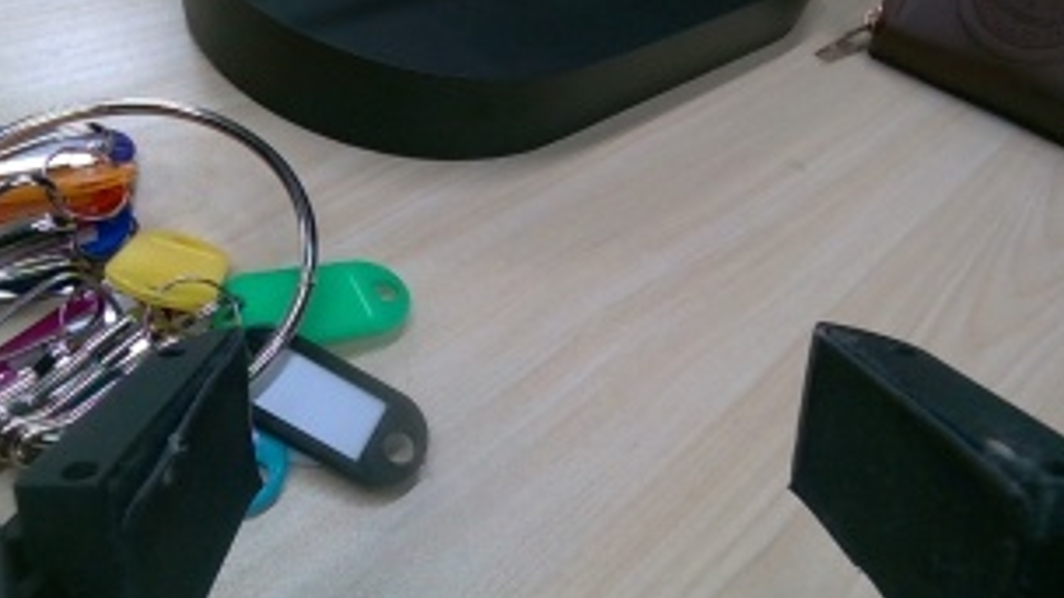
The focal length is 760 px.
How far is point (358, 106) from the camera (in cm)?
21.0
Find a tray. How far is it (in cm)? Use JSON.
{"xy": [442, 29], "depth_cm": 26.8}
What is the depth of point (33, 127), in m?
0.178
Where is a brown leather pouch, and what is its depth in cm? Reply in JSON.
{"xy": [1037, 12], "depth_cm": 30.4}
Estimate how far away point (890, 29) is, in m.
0.318
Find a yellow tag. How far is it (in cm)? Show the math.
Position in the image: (169, 267)
Edge pixels: (118, 253), (218, 286)
Size in the image = √((218 - 118)² + (286 - 253)²) = 105 px
Real size ≈ 2.3 cm
Distance from the camera = focal length · real size / size in the image = 760 · 2.3 / 105 = 16.6 cm
